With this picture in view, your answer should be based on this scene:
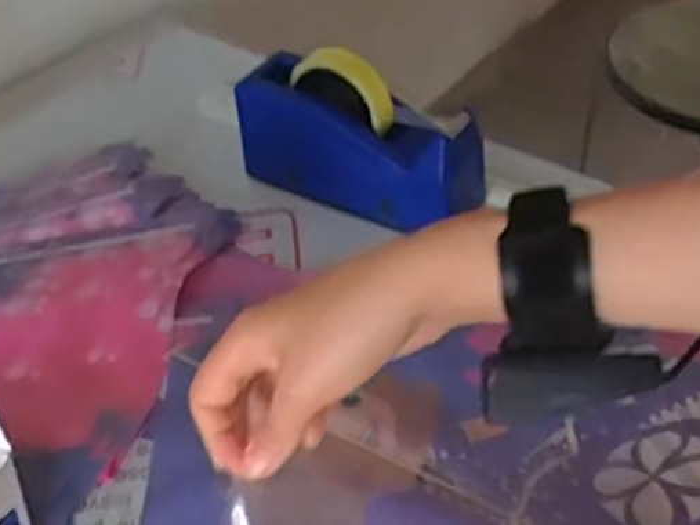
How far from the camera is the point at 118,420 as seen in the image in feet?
2.023

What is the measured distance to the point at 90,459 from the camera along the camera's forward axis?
1.920 feet

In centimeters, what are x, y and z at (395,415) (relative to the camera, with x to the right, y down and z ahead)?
(3.0, 10.1, 60.1)

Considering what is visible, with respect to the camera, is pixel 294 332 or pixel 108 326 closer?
pixel 294 332

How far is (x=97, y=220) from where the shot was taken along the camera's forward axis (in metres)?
0.740

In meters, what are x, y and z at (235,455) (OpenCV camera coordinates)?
(-0.051, 0.087, 0.410)

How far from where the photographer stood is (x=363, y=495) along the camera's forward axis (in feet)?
1.800

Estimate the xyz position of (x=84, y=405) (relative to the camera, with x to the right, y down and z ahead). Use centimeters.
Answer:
(-18.6, 10.0, 64.2)

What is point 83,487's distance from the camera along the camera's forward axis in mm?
577

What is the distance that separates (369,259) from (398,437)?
0.797 ft

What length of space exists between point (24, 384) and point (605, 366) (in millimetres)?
442

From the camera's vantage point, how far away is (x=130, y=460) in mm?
597

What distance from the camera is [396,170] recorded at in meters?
0.714

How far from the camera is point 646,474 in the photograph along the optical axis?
1.819ft

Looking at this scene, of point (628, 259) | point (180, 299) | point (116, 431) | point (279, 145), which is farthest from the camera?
point (279, 145)

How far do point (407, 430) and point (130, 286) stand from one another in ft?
0.799

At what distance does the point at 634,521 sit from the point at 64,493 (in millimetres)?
347

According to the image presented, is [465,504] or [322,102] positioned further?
[322,102]

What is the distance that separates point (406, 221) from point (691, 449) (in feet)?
0.920

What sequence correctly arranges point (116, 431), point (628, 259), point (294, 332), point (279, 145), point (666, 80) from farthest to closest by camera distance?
1. point (666, 80)
2. point (279, 145)
3. point (116, 431)
4. point (294, 332)
5. point (628, 259)

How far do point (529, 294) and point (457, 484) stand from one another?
0.239 metres

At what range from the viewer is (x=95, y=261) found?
27.92 inches

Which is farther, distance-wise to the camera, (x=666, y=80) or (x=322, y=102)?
(x=666, y=80)
